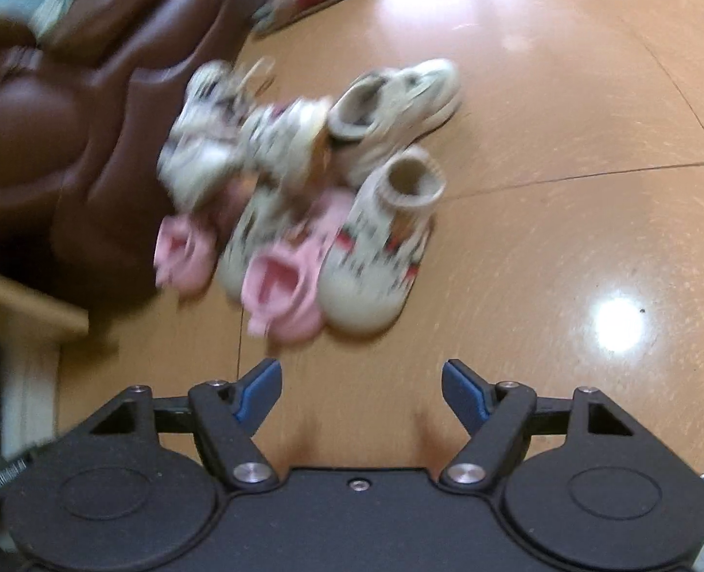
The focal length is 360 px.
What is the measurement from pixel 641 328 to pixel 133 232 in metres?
0.507

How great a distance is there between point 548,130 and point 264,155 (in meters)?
0.253

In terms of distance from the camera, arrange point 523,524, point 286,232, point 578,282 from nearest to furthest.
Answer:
1. point 523,524
2. point 578,282
3. point 286,232

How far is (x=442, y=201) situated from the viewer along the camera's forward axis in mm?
313

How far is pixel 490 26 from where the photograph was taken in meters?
0.361

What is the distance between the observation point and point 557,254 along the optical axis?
0.233m

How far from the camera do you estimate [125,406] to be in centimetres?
7.6

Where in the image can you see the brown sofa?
(66,129)

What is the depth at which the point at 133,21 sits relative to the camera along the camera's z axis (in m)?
0.351

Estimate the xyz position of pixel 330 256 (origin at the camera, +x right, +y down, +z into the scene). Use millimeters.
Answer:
(-15, -21, 250)

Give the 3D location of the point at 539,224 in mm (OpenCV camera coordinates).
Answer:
(144, -48, 250)

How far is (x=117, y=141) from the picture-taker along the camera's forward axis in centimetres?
37.3

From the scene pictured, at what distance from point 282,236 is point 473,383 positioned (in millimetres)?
233

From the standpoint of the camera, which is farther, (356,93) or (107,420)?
(356,93)

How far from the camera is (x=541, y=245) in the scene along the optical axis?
0.797 feet

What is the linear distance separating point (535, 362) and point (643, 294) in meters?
0.092

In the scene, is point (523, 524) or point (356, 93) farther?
point (356, 93)

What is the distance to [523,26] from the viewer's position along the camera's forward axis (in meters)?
0.327
